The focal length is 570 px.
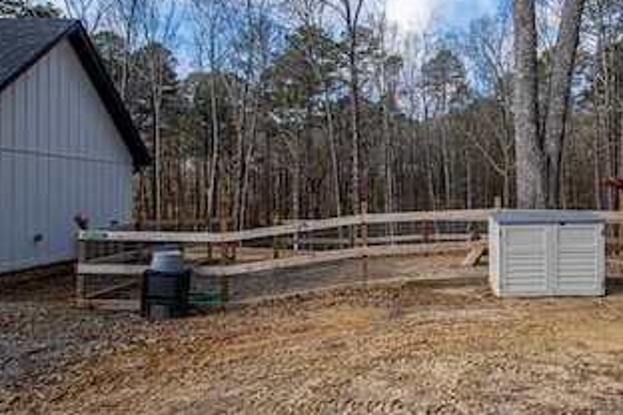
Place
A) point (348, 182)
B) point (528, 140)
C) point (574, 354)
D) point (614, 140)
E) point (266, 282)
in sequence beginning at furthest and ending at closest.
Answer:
1. point (348, 182)
2. point (614, 140)
3. point (266, 282)
4. point (528, 140)
5. point (574, 354)

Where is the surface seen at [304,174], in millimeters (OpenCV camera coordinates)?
(-117, -1780, 30936)

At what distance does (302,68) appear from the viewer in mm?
28957

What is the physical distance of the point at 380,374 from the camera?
441 cm

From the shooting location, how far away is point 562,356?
4446 millimetres

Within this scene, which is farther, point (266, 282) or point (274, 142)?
point (274, 142)

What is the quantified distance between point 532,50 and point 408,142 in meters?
24.5

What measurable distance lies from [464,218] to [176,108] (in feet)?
96.1

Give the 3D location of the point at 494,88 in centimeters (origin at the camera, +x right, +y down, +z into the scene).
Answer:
(984, -640, 2911)

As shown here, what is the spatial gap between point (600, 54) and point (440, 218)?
19160 millimetres

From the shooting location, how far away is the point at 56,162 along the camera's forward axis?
42.5ft

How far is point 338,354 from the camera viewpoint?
203 inches

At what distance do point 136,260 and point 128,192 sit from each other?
10.9 feet

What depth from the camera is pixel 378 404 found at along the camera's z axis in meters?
3.80

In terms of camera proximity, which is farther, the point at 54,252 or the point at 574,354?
the point at 54,252

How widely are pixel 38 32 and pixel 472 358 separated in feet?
39.4

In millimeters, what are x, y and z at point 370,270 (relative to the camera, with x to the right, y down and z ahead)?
(1278, 1277, 11723)

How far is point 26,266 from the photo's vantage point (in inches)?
469

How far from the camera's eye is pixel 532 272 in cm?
697

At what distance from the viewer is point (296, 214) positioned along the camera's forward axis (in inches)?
1102

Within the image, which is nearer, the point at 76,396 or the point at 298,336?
the point at 76,396

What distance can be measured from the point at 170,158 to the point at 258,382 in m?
34.5

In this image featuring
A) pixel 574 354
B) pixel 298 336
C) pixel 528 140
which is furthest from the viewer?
pixel 528 140
